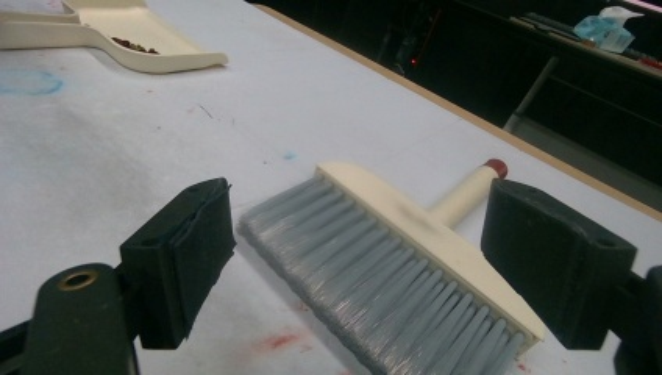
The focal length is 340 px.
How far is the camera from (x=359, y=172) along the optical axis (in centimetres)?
23.7

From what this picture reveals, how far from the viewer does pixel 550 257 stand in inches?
2.95

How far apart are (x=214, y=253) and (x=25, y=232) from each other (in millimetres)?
141

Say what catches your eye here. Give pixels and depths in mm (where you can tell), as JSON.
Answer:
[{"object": "dustpan", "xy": [117, 32]}, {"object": "cream hand brush", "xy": [406, 264], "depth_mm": 192}]

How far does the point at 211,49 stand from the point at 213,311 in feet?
1.124

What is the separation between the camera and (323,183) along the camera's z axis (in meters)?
0.227

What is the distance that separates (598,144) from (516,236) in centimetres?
170.8

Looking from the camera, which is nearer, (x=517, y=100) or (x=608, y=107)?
(x=608, y=107)

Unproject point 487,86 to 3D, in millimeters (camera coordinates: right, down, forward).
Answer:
(780, -498, 1674)

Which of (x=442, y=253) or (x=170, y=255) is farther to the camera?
(x=442, y=253)

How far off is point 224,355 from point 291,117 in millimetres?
226

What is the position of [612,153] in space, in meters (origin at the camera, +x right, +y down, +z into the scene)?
(1.158, -0.137, 1.381)

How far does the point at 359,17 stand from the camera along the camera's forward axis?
1.449m

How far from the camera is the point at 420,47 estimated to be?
6.519 feet

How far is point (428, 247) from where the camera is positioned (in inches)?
7.64

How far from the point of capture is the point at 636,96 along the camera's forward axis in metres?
1.273

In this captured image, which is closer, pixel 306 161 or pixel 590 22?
pixel 306 161

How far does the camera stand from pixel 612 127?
1.354 m
